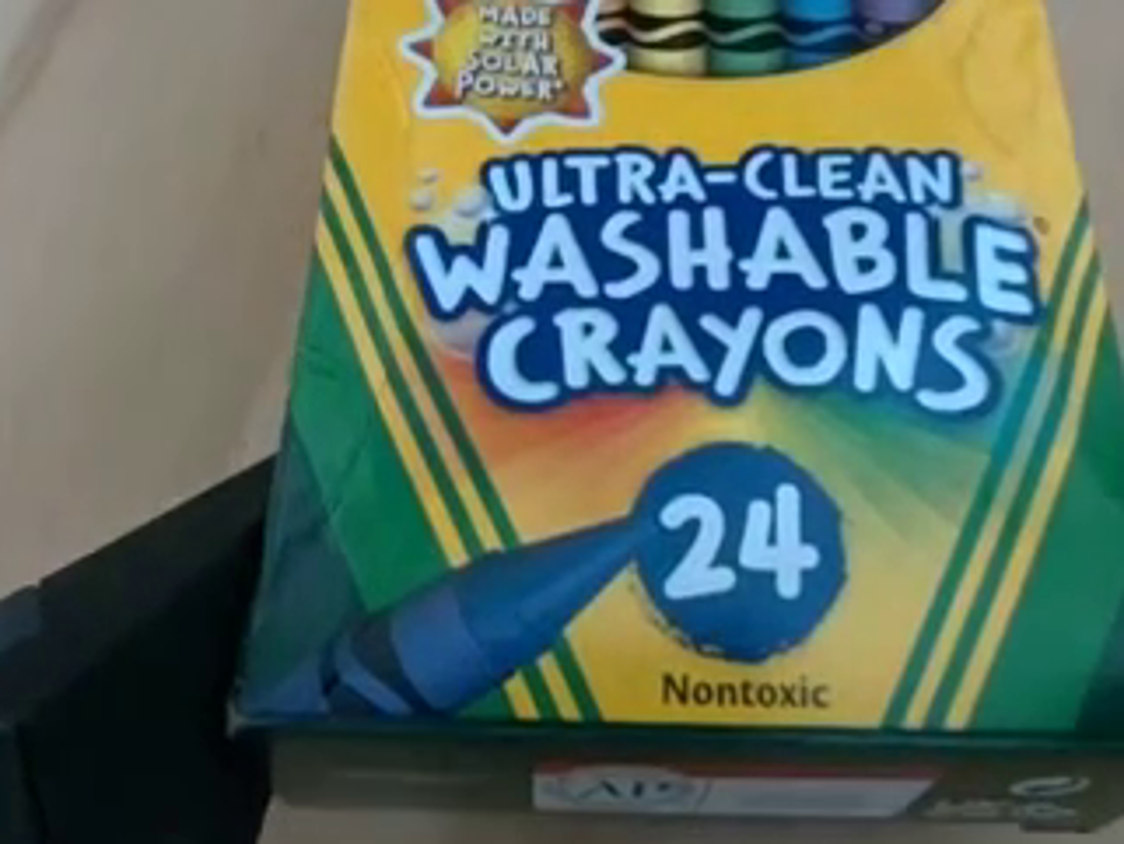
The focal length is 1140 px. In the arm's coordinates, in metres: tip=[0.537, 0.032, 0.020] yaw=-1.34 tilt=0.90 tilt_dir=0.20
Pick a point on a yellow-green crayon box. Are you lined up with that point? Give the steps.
Yellow-green crayon box: at (705, 527)
Where the gripper would land if it went straight down: (685, 484)
Offset right in the picture ≈ -0.002 m
Offset up in the picture ≈ -0.013 m
Picture right, in the arm's axes = (cos(yaw), sin(yaw)) = (cos(-1.34), sin(-1.34)) = (0.229, -0.973)
Picture up, in the arm's axes = (-sin(yaw), cos(yaw)) = (0.973, 0.229)
Move = offset right × picture right + offset up × picture up = -0.002 × (0.229, -0.973) + (-0.013) × (0.973, 0.229) = (-0.013, -0.001) m
New position = tip + move = (0.537, 0.032) + (-0.013, -0.001) = (0.524, 0.031) m
Distance to move = √((-0.013)² + (-0.001)²) = 0.013 m
Lined up (within 0.02 m)? 0.013 < 0.02, so yes
